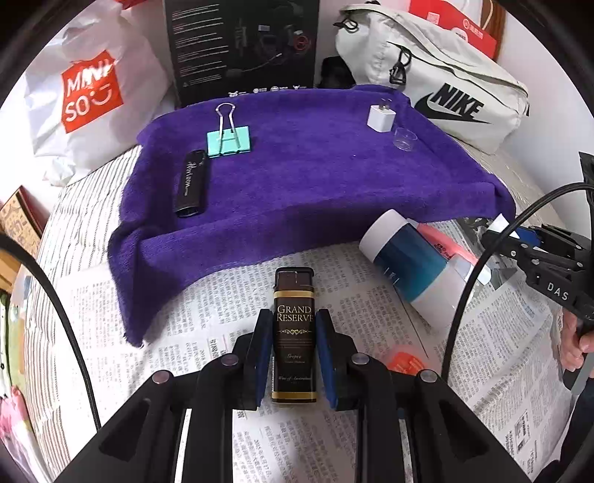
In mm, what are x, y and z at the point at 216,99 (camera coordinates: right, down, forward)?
(-92, -189, 213)

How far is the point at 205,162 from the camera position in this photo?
0.604ft

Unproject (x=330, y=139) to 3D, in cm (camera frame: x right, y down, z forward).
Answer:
(4.0, -12.8, 22.0)

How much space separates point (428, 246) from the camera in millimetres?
116

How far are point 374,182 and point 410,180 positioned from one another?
4.4 centimetres

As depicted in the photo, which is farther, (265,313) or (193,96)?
(193,96)

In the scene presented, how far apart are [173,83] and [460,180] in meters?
0.394

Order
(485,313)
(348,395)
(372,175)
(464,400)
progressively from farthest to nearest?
(372,175) > (485,313) > (464,400) > (348,395)

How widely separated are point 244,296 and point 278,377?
0.176 feet

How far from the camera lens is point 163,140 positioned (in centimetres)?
18.8

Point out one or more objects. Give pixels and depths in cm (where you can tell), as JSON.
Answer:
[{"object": "white charger plug", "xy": [379, 118], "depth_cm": 22.5}, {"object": "towel", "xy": [316, 193]}, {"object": "black lighter", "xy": [191, 184], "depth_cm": 16.4}, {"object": "mint-green binder clip", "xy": [229, 141], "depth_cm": 19.5}]

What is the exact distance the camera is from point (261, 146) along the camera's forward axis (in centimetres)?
20.9

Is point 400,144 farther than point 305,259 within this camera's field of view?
Yes

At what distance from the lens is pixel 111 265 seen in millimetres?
91

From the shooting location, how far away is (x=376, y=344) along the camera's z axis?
12.1 centimetres

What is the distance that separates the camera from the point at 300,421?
0.098 m

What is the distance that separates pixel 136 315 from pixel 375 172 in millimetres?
220

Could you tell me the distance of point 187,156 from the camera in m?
0.184
